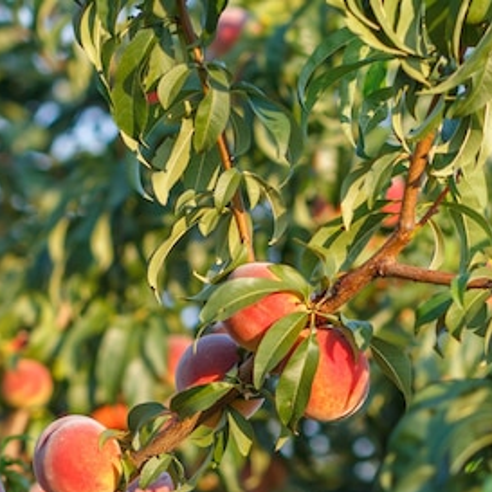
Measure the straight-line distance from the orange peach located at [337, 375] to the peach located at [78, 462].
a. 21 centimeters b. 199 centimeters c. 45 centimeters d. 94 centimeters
a.
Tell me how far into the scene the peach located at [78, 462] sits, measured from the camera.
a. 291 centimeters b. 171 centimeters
b.
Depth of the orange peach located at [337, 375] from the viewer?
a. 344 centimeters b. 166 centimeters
b.
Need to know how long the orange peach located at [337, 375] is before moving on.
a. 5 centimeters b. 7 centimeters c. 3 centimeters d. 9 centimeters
b.
